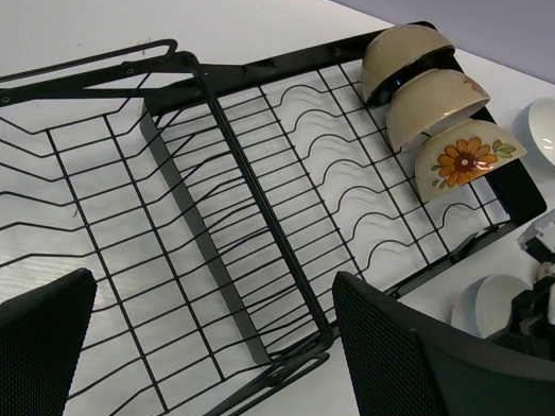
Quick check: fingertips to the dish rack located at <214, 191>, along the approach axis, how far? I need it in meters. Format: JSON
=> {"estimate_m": 0.234}
